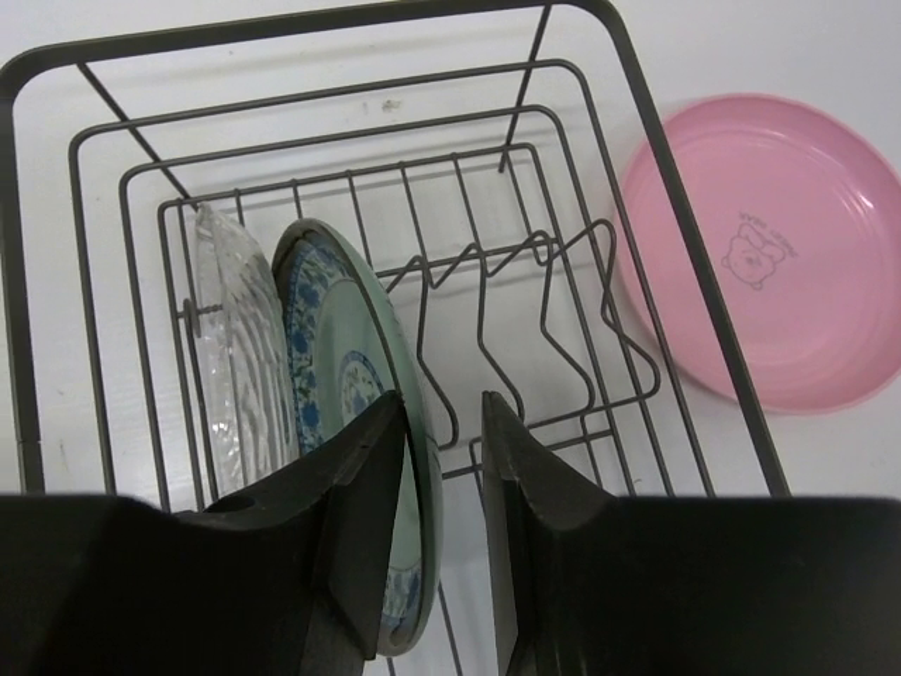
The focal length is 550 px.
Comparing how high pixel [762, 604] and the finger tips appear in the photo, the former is lower.
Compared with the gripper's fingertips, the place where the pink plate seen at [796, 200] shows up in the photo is higher.
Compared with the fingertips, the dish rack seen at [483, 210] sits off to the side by 0.017 meters to the right.
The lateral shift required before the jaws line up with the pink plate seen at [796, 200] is 0.219 meters to the right.
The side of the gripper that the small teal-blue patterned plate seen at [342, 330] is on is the left.
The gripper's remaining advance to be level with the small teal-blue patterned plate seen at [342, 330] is 0.045 meters.
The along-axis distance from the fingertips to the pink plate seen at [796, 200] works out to 0.213 meters.
